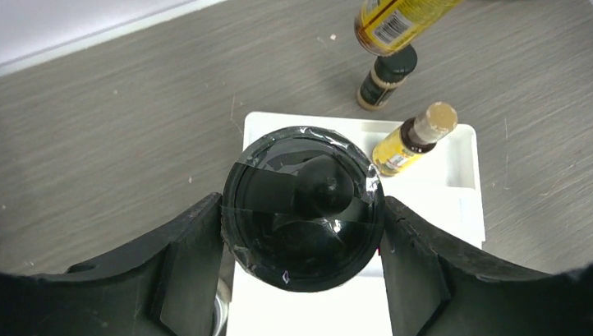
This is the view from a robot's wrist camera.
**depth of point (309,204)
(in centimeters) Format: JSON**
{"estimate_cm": 12.0}

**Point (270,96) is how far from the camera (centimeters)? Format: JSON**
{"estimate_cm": 44.8}

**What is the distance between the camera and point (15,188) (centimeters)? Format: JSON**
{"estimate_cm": 40.4}

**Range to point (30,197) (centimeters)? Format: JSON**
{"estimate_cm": 40.3}

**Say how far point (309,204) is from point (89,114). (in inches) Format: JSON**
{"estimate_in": 16.0}

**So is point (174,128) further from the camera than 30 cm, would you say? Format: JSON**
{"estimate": true}

